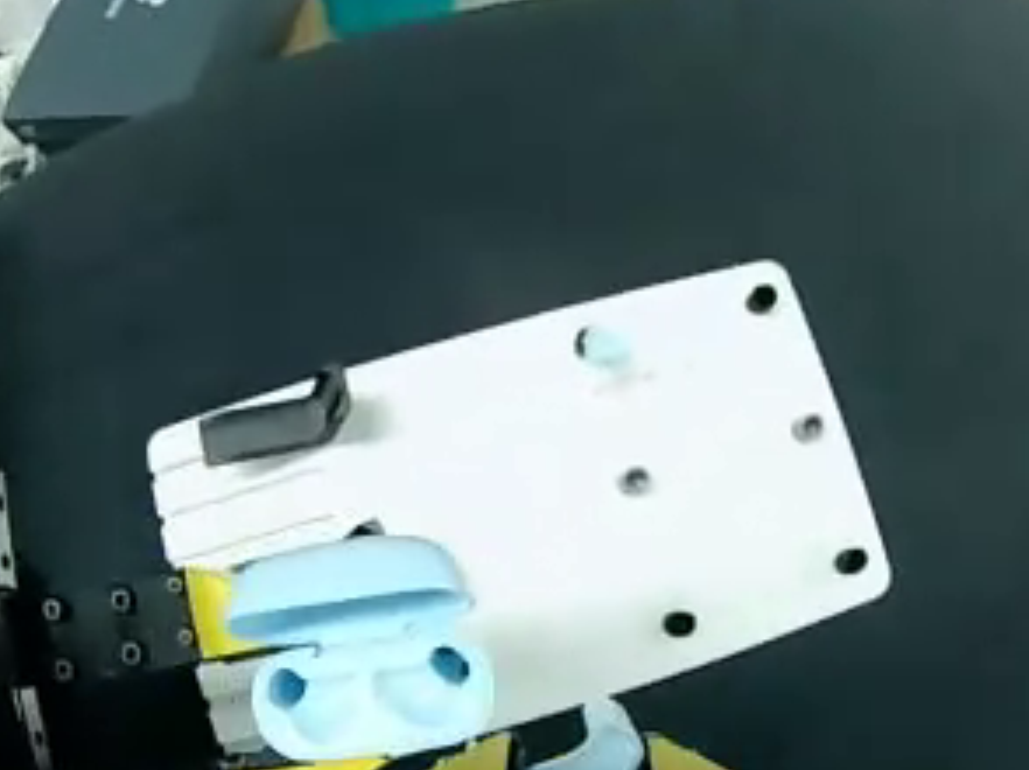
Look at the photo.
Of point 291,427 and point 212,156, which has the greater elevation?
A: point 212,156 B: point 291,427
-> B
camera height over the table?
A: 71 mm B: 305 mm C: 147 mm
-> B
